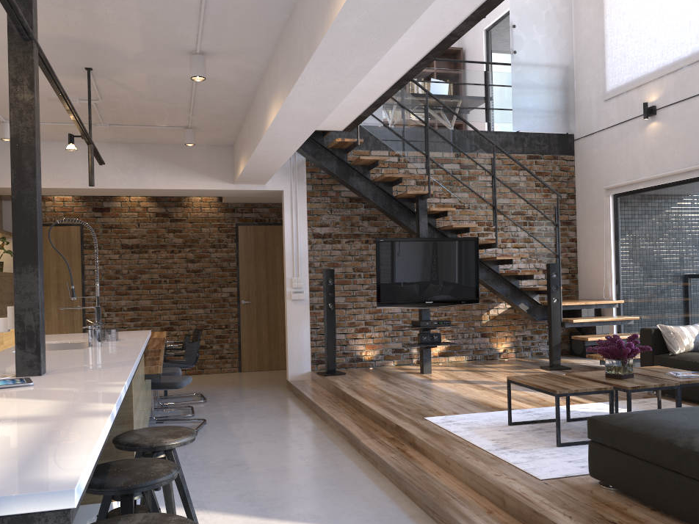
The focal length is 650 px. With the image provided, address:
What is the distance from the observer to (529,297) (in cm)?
796

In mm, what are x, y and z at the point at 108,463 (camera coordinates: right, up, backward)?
(-879, -735, -2351)

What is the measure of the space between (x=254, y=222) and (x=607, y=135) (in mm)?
4834

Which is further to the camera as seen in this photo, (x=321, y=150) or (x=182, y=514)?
(x=321, y=150)

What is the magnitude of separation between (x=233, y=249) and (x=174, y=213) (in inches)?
37.7

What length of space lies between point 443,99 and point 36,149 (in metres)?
6.41

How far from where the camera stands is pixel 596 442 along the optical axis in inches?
129

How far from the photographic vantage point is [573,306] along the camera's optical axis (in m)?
7.76

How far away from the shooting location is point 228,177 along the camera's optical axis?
756cm

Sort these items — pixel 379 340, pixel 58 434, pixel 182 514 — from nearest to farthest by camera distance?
pixel 58 434
pixel 182 514
pixel 379 340

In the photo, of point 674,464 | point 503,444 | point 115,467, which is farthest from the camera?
point 503,444

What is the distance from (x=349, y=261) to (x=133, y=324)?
10.6 ft

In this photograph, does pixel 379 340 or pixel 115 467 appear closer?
pixel 115 467

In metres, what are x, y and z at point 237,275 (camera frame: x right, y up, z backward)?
(-1.60, -0.19, -9.28)

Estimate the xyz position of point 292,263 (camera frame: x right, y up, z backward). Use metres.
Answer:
(-0.68, -0.01, -7.72)

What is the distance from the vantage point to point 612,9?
7.98m

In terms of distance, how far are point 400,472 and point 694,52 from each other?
18.1ft

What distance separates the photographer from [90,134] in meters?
4.74

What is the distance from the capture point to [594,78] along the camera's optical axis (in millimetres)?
8349

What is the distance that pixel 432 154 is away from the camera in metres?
7.19

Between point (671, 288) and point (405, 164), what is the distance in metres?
3.35

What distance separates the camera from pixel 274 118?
4.59 m

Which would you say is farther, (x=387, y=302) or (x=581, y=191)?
(x=581, y=191)
